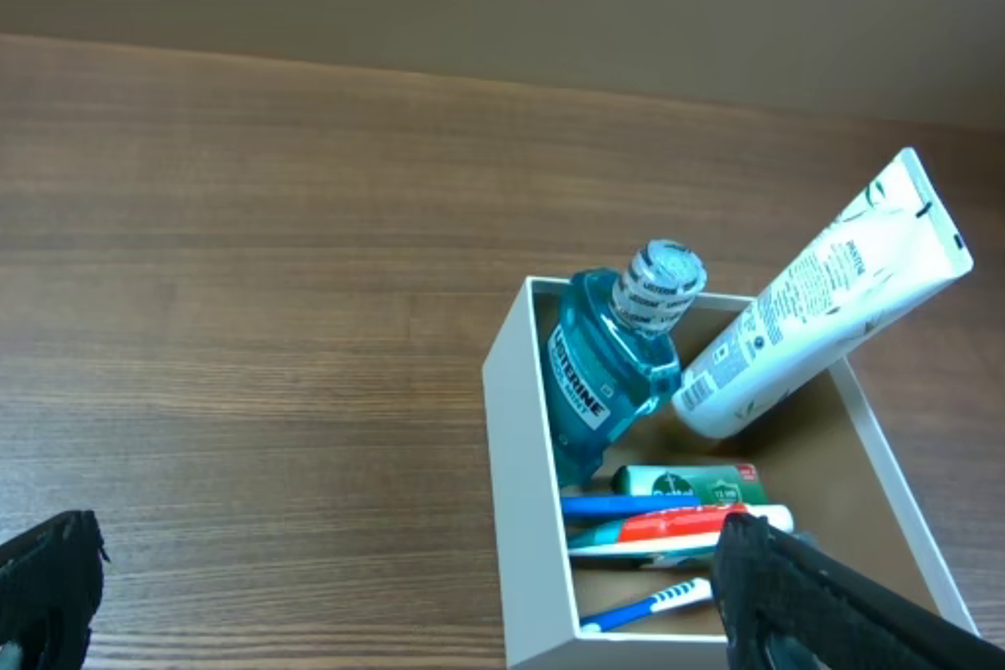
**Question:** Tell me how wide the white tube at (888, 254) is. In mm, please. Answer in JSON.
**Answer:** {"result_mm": 54}

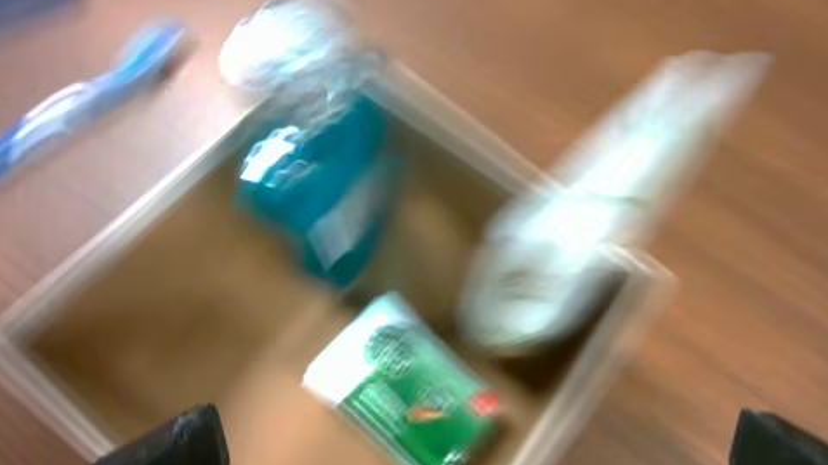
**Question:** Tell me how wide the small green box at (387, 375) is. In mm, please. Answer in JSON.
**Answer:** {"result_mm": 58}

